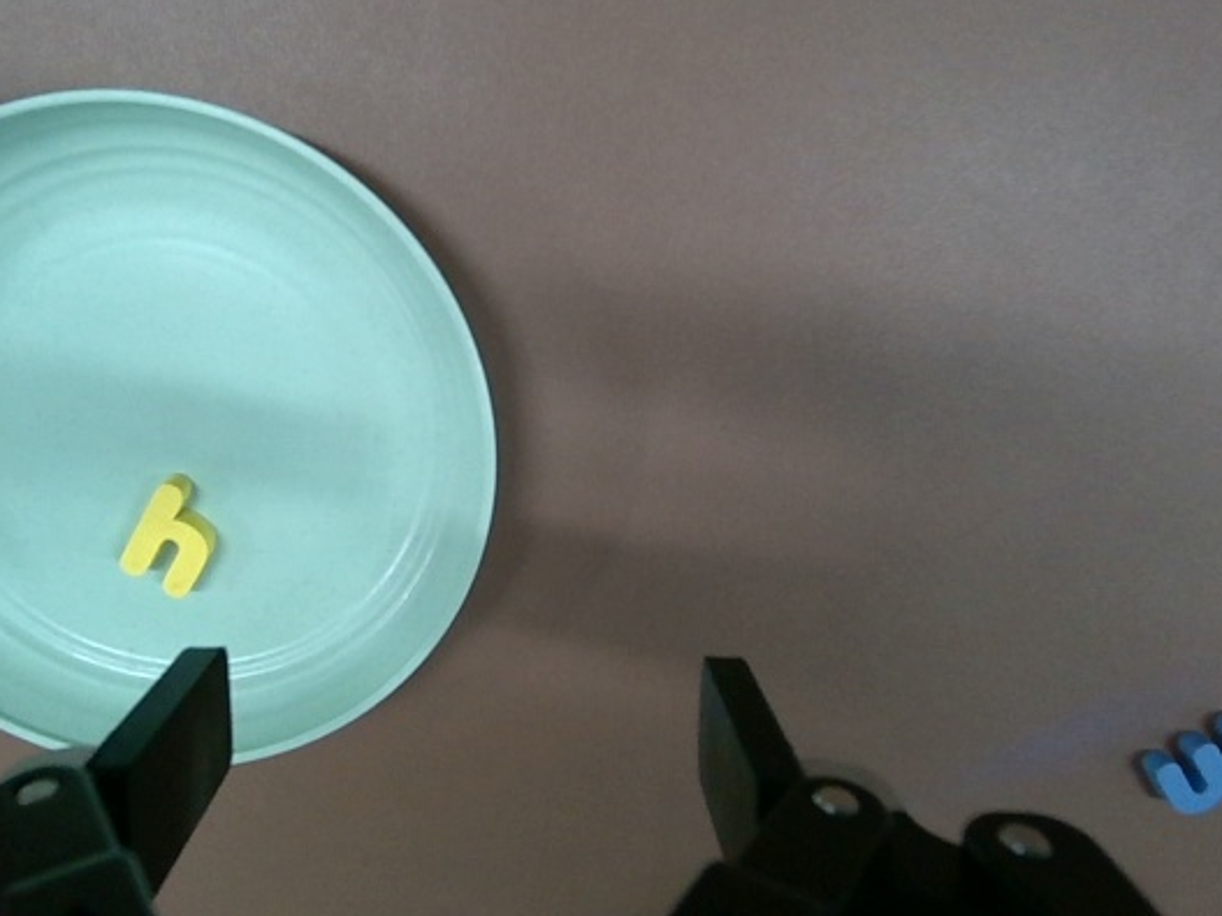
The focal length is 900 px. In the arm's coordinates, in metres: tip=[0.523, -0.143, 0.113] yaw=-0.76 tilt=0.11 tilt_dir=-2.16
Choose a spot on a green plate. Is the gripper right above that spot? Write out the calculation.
Green plate: pixel (93, 295)
Spot straight below the gripper: (479, 525)
Error right in the picture ≈ -0.113 m
Error up in the picture ≈ 0.067 m
Picture right, in the arm's axes = (cos(yaw), sin(yaw)) = (cos(-0.76), sin(-0.76)) = (0.725, -0.689)
Picture up, in the arm's axes = (-sin(yaw), cos(yaw)) = (0.689, 0.725)
Move = error right × picture right + error up × picture up = -0.113 × (0.725, -0.689) + 0.067 × (0.689, 0.725) = (-0.036, 0.126) m
Goal = tip + move = (0.523, -0.143) + (-0.036, 0.126) = (0.487, -0.017) m
Distance to move = √((-0.036)² + 0.126²) = 0.131 m
Lined up (within 0.02 m)? 0.131 ≥ 0.02, so no
